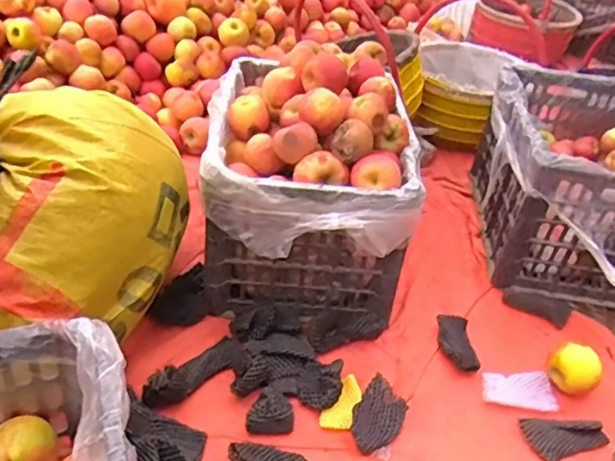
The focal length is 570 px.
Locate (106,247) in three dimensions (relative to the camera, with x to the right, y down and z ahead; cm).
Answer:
(-27.0, 2.2, 76.8)

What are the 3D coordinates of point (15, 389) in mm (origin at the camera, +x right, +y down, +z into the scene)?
(-309, 168, 608)

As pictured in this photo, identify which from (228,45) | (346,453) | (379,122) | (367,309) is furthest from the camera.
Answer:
(228,45)

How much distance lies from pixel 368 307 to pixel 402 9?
1.641 metres

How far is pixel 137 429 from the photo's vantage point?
2.605 feet

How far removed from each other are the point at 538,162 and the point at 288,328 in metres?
0.533

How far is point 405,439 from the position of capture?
2.870 feet

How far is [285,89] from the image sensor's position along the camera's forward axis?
3.428ft

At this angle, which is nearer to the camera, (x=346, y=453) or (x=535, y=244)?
(x=346, y=453)

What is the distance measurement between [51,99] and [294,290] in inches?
19.56

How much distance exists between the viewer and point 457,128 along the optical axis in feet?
5.137

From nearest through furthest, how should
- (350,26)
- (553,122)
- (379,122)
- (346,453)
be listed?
(346,453) < (379,122) < (553,122) < (350,26)

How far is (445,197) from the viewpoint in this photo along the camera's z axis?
56.01 inches

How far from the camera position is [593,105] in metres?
1.453

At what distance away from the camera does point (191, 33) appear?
1.603 metres

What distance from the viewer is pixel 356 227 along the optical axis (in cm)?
86.5

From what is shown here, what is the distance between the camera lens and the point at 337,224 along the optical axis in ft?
2.813

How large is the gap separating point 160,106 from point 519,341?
1.049 metres

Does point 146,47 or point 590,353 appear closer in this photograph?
point 590,353

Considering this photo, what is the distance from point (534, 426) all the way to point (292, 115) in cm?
63.9

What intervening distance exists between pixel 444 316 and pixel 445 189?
1.558 feet

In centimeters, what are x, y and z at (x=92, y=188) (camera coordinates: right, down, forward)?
(-27.5, -5.3, 73.3)

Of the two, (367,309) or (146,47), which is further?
(146,47)
